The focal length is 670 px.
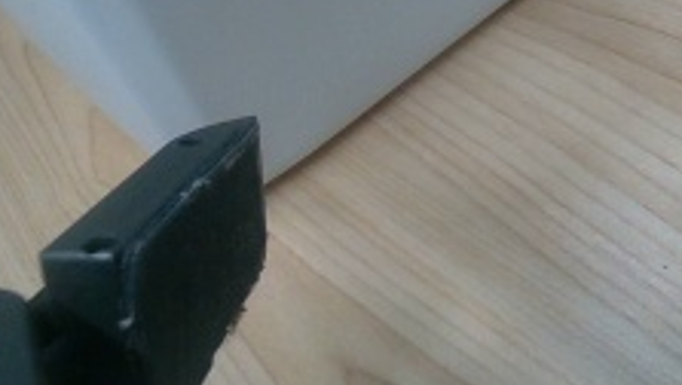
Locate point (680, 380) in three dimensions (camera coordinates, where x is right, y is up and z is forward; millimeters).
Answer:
(63, -35, 118)

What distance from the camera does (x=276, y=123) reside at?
16.2cm

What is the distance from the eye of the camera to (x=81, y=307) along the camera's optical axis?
69 millimetres

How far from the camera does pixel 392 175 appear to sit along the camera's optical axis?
169 mm

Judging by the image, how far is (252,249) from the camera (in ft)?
0.32

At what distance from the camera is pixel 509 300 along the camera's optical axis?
139mm

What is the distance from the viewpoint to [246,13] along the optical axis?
0.14 metres

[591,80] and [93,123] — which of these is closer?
[591,80]

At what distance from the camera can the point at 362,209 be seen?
0.541 feet

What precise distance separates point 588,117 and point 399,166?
51 millimetres

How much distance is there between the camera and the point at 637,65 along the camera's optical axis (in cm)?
17.1

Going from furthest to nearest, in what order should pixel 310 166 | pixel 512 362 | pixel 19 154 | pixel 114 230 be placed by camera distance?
1. pixel 19 154
2. pixel 310 166
3. pixel 512 362
4. pixel 114 230

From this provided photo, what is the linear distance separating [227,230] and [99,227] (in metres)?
0.02

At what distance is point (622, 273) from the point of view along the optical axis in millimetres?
135

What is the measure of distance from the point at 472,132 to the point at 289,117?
1.86 inches

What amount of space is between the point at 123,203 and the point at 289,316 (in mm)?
80

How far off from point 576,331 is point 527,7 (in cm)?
11.0

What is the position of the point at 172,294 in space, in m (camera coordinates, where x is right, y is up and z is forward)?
(-0.017, -0.011, 0.076)

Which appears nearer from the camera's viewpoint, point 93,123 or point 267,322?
point 267,322

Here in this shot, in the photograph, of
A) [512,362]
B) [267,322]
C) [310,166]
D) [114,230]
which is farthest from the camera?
[310,166]

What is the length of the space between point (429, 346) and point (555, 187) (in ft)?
0.16

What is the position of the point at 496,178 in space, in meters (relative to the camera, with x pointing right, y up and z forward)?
(0.038, 0.003, 0.159)
